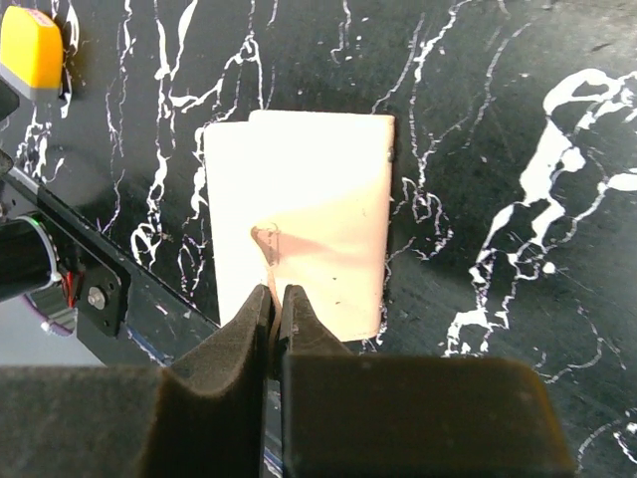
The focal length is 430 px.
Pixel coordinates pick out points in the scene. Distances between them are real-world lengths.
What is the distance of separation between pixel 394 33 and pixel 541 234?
0.335 ft

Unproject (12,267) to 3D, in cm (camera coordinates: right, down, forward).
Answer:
(-23.6, 2.2, 32.0)

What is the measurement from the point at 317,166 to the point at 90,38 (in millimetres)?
206

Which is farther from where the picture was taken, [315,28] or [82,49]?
[82,49]

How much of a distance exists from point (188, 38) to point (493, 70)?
161 millimetres

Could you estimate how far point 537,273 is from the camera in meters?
0.180

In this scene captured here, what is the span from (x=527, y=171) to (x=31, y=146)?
14.52 inches

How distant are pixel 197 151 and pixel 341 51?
0.351 ft

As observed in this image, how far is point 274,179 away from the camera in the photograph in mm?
172

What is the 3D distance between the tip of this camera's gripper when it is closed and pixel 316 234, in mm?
42

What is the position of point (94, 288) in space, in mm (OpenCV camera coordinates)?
(-186, 41, 348)

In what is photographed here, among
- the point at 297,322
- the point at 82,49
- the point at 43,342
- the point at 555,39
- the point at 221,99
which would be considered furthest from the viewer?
the point at 43,342

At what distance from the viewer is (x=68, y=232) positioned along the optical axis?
1.132 ft

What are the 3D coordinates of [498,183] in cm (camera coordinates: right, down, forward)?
(7.3, -2.2, 17.8)

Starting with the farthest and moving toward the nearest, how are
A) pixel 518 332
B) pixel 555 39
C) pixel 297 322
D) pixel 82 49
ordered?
1. pixel 82 49
2. pixel 518 332
3. pixel 555 39
4. pixel 297 322

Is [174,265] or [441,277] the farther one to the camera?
[174,265]

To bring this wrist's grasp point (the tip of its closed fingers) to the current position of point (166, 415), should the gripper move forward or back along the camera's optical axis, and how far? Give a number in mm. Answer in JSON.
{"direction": "back", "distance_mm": 113}

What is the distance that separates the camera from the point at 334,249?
187 mm

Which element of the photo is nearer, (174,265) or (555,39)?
(555,39)

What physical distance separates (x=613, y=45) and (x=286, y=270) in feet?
0.460

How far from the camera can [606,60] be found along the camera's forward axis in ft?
0.493

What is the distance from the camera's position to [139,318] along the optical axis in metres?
0.335

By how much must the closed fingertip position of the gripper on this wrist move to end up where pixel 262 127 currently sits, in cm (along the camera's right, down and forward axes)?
(-0.8, -6.3, 2.1)

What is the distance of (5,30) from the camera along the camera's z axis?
28.5 centimetres

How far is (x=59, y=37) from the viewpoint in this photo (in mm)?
286

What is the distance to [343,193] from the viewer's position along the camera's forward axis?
181mm

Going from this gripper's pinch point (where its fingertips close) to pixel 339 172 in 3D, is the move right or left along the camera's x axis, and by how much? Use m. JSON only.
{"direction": "right", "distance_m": 0.023}
